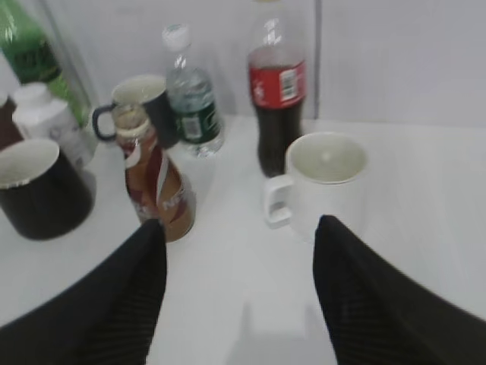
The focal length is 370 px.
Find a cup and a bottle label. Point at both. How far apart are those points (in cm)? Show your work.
Cup: at (326, 163), depth ≈ 39.8 cm
Bottle label: at (277, 87), depth ≈ 37.4 cm
Offset across the image ≈ 9.4 cm
Depth offset = 39.8 - 37.4 = 2.4 cm
Straight-line distance = sqrt(offset across the image^2 + depth offset^2) = sqrt(9.4^2 + 2.4^2) = 9.7 cm
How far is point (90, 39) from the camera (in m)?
0.564
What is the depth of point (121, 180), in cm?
49.2
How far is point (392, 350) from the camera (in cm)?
6.6
